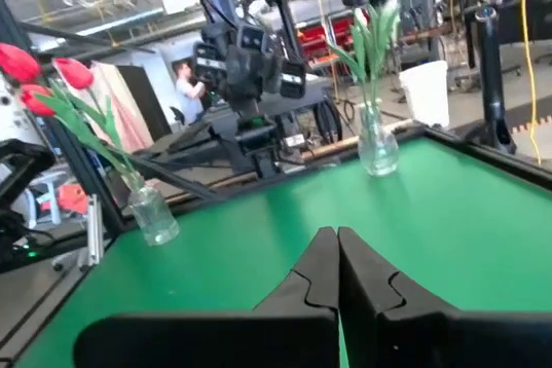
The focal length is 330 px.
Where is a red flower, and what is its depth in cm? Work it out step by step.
Position in the image: (15, 61)
Edges: (7, 72), (22, 50)
Size in pixels = √((22 − 7)² + (72 − 50)²) = 27 px
Physical size ≈ 3.2 cm
Depth = focal length × physical size ÷ size in pixels = 330 × 3.2 ÷ 27 = 39.1 cm
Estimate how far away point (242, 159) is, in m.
1.15
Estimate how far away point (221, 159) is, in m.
1.14
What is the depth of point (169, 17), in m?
4.51
